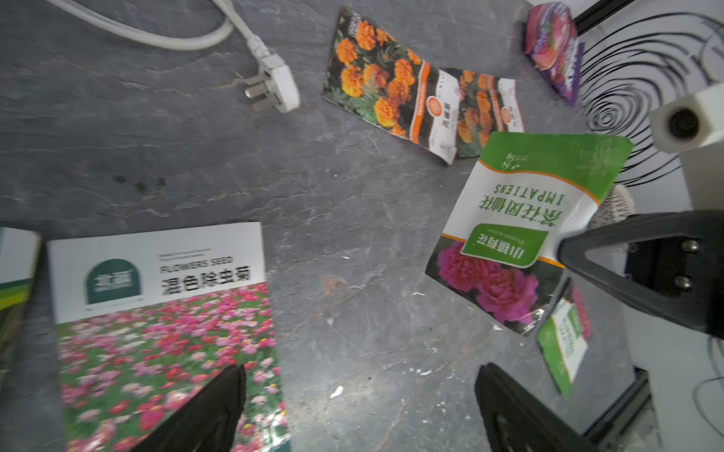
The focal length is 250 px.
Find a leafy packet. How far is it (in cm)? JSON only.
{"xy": [539, 184], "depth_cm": 19.4}
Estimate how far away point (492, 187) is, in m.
0.216
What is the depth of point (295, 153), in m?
0.219
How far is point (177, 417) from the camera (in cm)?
6.7
